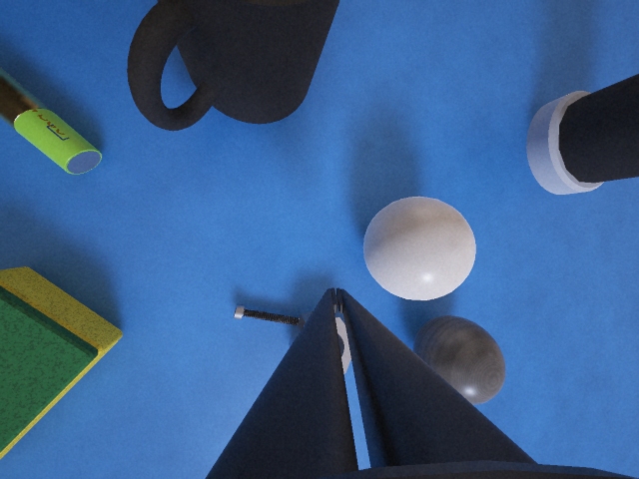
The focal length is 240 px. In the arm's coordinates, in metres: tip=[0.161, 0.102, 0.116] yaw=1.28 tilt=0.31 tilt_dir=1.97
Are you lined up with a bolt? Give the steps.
Bolt: pixel (265, 315)
Spot straight below the gripper: (313, 275)
Error right in the image: about -0.034 m
Error up in the image: about -0.025 m
Image right, in the arm's axes = (cos(yaw), sin(yaw)) = (cos(1.28), sin(1.28)) = (0.287, 0.958)
Image up, in the arm's axes = (-sin(yaw), cos(yaw)) = (-0.958, 0.287)
Move = error right * image right + error up * image up = -0.034 * (0.287, 0.958) + (-0.025) * (-0.958, 0.287) = (0.014, -0.040) m
Target = tip + move = (0.161, 0.102) + (0.014, -0.040) = (0.175, 0.062) m
Distance to move = sqrt(0.014^2 + (-0.040)^2) = 0.042 m
Lined up (within 0.02 m)? 0.042 >= 0.02, so no
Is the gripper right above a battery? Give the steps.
Battery: pixel (45, 128)
Spot straight below the gripper: (313, 275)
Error right in the image: about -0.140 m
Error up in the image: about 0.080 m
Image right, in the arm's axes = (cos(yaw), sin(yaw)) = (cos(1.28), sin(1.28)) = (0.287, 0.958)
Image up, in the arm's axes = (-sin(yaw), cos(yaw)) = (-0.958, 0.287)
Move = error right * image right + error up * image up = -0.140 * (0.287, 0.958) + 0.080 * (-0.958, 0.287) = (-0.117, -0.111) m
Target = tip + move = (0.161, 0.102) + (-0.117, -0.111) = (0.044, -0.009) m
Distance to move = sqrt((-0.117)^2 + (-0.111)^2) = 0.161 m
Lined up (within 0.02 m)? 0.161 >= 0.02, so no
